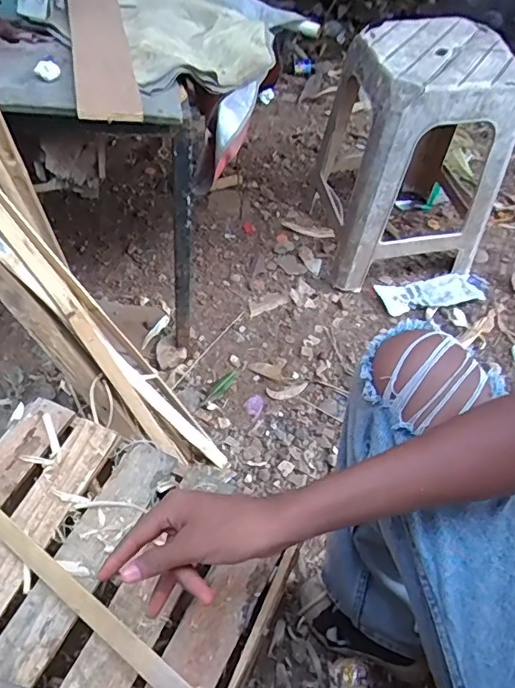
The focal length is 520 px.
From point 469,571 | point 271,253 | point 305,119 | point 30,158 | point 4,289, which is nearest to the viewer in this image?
point 469,571

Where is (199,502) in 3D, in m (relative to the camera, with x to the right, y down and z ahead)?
(-0.045, 0.123, 0.396)

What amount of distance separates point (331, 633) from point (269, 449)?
34.0cm

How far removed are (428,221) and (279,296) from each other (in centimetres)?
50.0

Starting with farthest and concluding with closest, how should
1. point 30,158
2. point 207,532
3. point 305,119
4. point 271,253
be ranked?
point 305,119 > point 271,253 > point 30,158 > point 207,532

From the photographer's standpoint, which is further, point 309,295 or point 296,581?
point 309,295

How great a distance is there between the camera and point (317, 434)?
3.333 feet

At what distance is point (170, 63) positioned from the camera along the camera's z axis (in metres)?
0.810

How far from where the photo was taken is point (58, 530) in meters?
0.556

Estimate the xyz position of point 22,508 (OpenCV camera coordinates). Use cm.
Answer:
(-26.7, 18.6, 57.2)

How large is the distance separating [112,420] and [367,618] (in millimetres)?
475

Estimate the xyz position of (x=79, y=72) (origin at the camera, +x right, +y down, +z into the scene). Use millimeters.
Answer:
(-249, -376, 748)

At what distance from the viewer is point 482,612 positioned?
0.443 m

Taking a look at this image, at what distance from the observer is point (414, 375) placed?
1.537 feet

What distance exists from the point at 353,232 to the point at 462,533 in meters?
0.850

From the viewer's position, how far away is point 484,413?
1.409 ft

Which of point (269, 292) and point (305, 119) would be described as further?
point (305, 119)

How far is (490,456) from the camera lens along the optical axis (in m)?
0.403

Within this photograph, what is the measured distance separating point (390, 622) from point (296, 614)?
0.215 meters

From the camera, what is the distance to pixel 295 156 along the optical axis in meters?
1.586

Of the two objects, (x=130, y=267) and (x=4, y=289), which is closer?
(x=4, y=289)

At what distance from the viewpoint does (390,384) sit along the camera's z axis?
1.538 ft

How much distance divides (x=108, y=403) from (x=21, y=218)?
0.982ft
